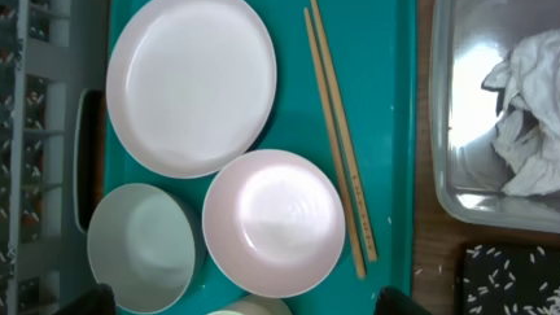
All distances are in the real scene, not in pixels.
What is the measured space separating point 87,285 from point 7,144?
201 mm

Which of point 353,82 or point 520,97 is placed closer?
point 520,97

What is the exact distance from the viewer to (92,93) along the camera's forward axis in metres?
0.438

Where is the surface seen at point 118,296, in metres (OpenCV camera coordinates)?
(-0.155, 0.133, 0.392)

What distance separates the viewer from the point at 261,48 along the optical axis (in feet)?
1.288

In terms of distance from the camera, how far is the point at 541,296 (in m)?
0.328

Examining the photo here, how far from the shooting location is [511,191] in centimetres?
31.8

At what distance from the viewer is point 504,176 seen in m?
0.332

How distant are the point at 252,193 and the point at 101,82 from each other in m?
0.214

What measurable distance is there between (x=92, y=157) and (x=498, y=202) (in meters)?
0.394

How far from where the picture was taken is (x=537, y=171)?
312 millimetres

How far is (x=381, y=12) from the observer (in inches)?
14.47

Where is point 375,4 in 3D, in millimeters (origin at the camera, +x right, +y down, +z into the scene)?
(81, -132, 369)

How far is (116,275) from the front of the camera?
0.407m

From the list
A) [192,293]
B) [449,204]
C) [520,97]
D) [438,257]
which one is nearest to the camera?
[449,204]

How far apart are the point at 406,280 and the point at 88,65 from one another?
36.7cm

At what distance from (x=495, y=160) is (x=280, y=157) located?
0.547 ft

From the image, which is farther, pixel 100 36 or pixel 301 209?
pixel 100 36

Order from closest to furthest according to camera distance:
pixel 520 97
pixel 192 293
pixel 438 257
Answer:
pixel 520 97
pixel 438 257
pixel 192 293

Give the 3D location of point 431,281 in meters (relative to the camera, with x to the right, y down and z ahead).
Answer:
(0.121, 0.101, 0.352)

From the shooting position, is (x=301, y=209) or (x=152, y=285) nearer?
(x=301, y=209)

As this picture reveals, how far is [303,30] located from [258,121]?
0.093 metres

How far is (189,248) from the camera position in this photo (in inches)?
16.22
